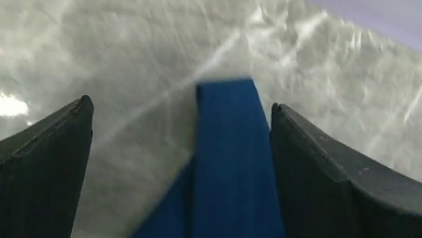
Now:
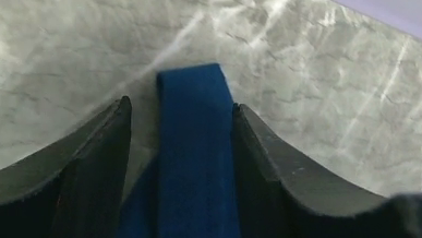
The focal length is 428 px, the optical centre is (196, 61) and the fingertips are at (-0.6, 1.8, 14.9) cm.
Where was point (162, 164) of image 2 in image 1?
[198, 165]
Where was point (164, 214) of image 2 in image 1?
[198, 209]
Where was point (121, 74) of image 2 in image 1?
[165, 84]
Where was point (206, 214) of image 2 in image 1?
[236, 212]
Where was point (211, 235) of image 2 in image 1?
[239, 232]
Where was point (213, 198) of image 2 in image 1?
[243, 198]
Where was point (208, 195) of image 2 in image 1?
[239, 196]
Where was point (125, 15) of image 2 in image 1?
[172, 33]
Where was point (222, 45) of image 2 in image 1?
[256, 62]
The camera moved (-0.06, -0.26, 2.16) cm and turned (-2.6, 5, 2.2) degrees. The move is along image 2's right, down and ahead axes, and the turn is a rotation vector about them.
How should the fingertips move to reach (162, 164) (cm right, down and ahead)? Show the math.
In image 1: (198, 165)
Lens distortion: small
Corrected for the turn = (198, 165) rotated by (2.6, -5, -2.2) degrees = (164, 145)
Parallax in y = 145 - 164 = -19 px
Pixels from centre = 145 - 61 = 84 px
Depth = (focal length × move down - pixels from centre × move ahead) / parallax = (428 × (-0.26) - 84 × 2.16) / (-19) = (-111.28 - 181.44) / (-19) = -292.72 / (-19) = 15.4 cm
Right of the camera = (x - centre x) × depth / focal length = (162 - 196) × 15.4 / 428 = -1.2 cm
Down from the camera = (y - centre y) × depth / focal length = (164 - 61) × 15.4 / 428 = 3.7 cm
From the fingertips = (right, down, depth) - fingertips = (-1.2, 3.7, 15.4) - (-0.6, 1.8, 14.9) = (-0.6, 1.9, 0.5) cm
Between the fingers? maybe
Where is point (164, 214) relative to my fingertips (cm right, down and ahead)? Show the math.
In image 1: (198, 209)
Lens distortion: small
Corrected for the turn = (198, 209) rotated by (2.6, -5, -2.2) degrees = (166, 188)
Parallax in y = 188 - 214 = -26 px
Pixels from centre = 188 - 61 = 127 px
Depth = (focal length × move down - pixels from centre × move ahead) / parallax = (428 × (-0.26) - 127 × 2.16) / (-26) = (-111.28 - 274.32) / (-26) = -385.6 / (-26) = 14.8 cm
Right of the camera = (x - centre x) × depth / focal length = (164 - 196) × 14.8 / 428 = -1.1 cm
Down from the camera = (y - centre y) × depth / focal length = (214 - 61) × 14.8 / 428 = 5.3 cm
From the fingertips = (right, down, depth) - fingertips = (-1.1, 5.3, 14.8) - (-0.6, 1.8, 14.9) = (-0.5, 3.5, -0.1) cm
Between the fingers? no
